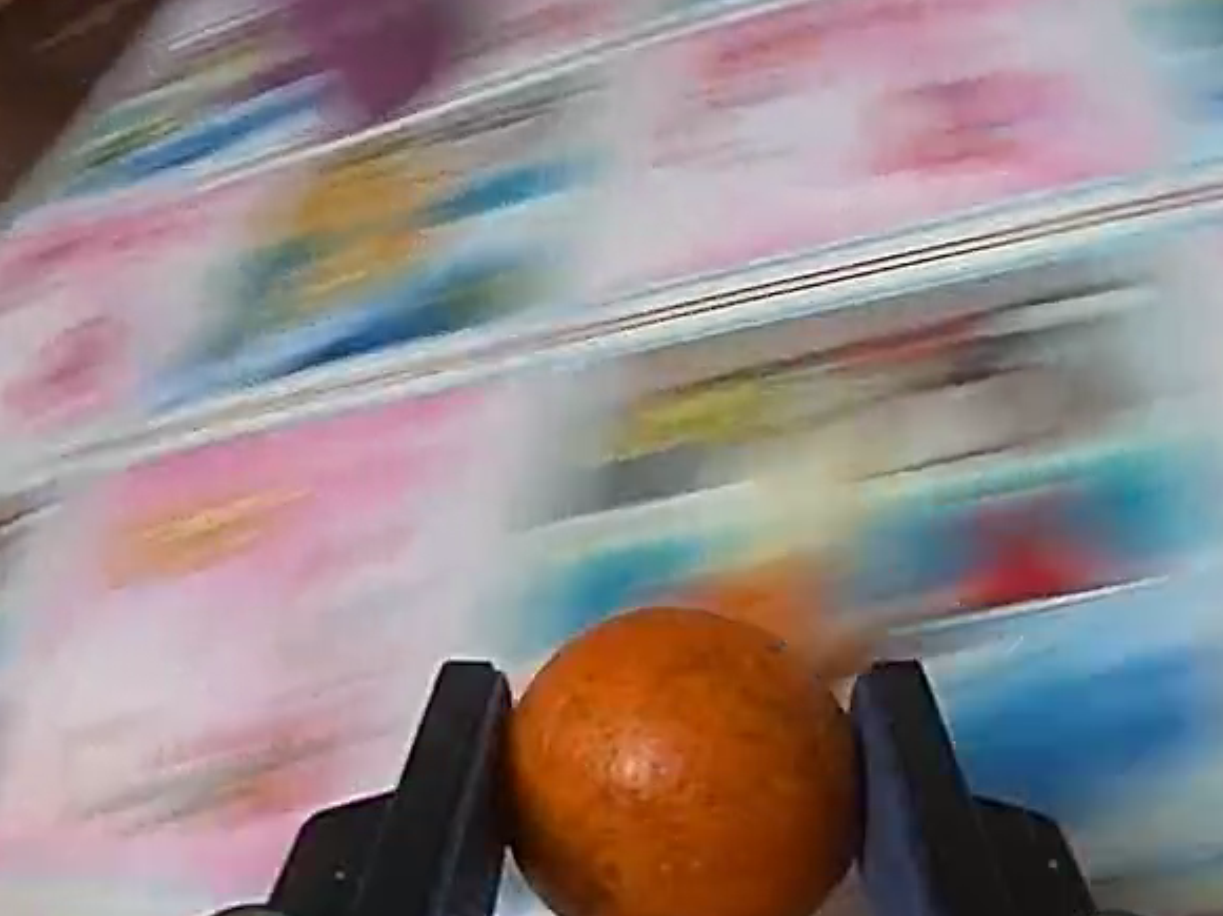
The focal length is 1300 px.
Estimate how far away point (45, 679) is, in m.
0.283
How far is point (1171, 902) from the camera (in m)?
0.152
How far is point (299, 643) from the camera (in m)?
0.258
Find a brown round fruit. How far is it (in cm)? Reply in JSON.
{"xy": [680, 761], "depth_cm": 10.4}
